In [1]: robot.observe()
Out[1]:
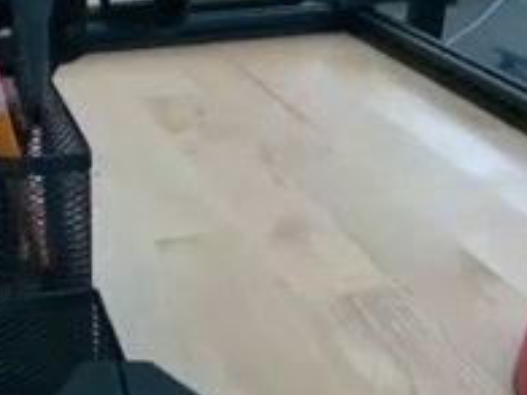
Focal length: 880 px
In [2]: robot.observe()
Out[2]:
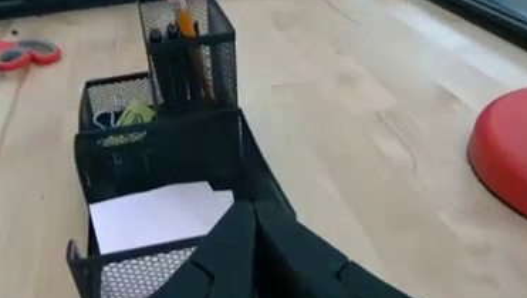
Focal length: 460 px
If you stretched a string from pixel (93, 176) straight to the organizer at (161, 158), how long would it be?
About 4 centimeters.

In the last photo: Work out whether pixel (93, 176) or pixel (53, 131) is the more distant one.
Pixel (53, 131).

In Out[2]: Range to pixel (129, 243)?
About 23 centimeters.

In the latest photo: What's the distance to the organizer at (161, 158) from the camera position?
About 28 centimeters.

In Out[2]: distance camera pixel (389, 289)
About 7 centimeters.

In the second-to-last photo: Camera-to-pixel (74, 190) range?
About 27 centimeters.

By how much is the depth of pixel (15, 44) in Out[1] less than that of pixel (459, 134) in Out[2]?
7 centimeters.

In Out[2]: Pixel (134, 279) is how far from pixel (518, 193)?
About 22 centimeters.

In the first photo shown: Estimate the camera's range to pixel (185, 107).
About 59 centimeters.

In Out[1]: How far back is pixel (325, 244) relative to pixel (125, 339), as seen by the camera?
About 8 centimeters.

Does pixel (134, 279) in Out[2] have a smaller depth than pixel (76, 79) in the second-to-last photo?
Yes.

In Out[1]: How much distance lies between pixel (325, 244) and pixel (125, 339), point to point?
About 12 centimeters.

